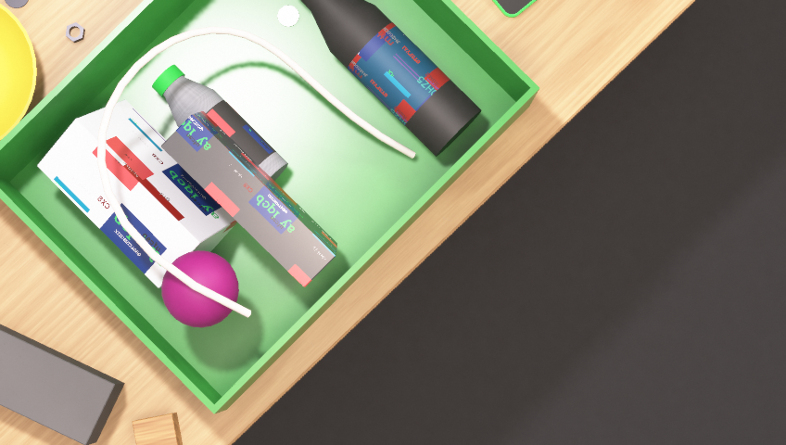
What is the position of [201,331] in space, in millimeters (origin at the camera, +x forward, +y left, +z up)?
(1650, 178, -101)

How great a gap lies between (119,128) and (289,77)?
175 millimetres

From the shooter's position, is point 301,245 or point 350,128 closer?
point 301,245

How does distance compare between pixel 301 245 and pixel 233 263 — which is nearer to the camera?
pixel 301 245

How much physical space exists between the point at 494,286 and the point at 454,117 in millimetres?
706

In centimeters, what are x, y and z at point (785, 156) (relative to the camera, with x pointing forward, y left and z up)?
(229.7, -50.8, 8.6)

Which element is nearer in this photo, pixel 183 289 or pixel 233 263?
pixel 183 289

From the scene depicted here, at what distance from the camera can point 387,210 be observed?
165.8 cm

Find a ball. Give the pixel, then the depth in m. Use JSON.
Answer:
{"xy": [194, 301], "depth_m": 1.506}

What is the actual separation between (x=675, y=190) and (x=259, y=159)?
836mm

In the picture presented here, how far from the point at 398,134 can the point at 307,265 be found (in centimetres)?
20.0

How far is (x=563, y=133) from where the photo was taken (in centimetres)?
229.9

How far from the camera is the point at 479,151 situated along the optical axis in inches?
62.59

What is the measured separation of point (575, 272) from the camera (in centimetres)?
228.6

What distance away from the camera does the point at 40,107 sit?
5.075ft

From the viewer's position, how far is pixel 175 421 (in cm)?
162.5

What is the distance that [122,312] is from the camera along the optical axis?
1.534 meters

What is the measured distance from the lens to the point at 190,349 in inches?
64.90
